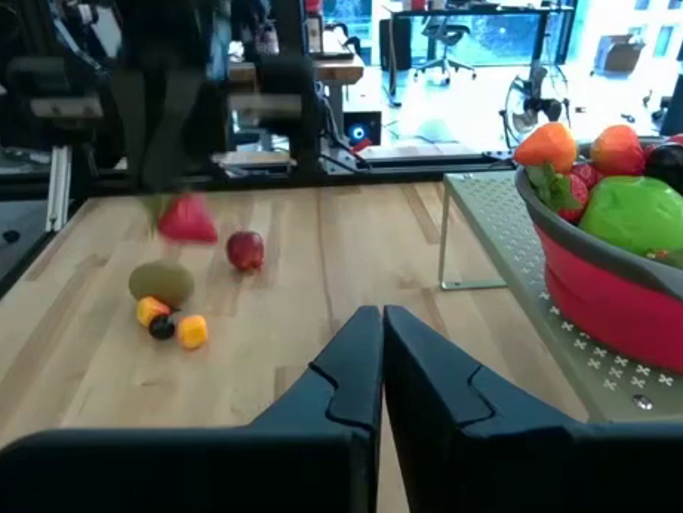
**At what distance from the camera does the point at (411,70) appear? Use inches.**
It's about 141.0 in away.

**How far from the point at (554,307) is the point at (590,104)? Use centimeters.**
Approximately 384.4 cm.

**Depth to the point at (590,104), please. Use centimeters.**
The camera is 354.2 cm from the point at (590,104).

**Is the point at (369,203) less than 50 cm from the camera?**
No

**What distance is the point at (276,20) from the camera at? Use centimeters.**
Maybe 65.2 cm.

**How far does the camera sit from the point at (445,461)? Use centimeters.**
Approximately 6.3 cm.

